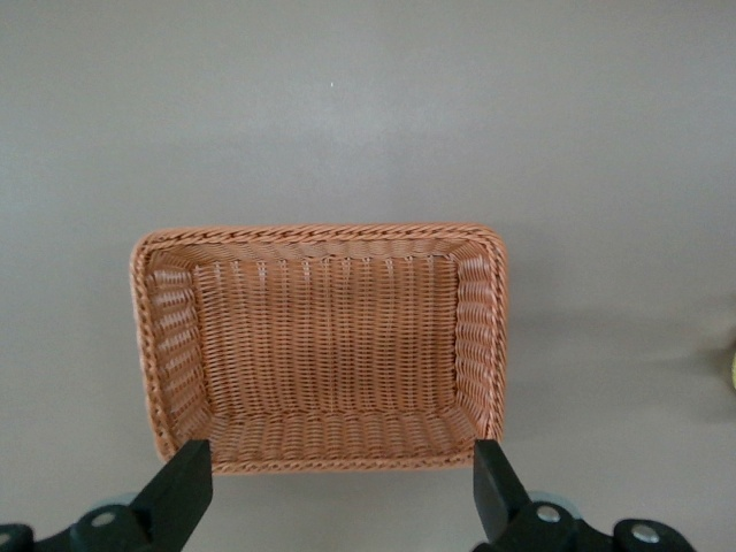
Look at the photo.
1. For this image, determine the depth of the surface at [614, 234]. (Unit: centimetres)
46.7 cm
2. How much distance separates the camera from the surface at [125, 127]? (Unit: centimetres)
43.4 cm
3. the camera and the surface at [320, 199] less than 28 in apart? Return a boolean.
true
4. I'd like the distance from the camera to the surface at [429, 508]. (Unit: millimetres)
522 mm
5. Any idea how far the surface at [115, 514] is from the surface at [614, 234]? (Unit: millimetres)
493 mm
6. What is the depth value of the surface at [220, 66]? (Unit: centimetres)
42.7 cm
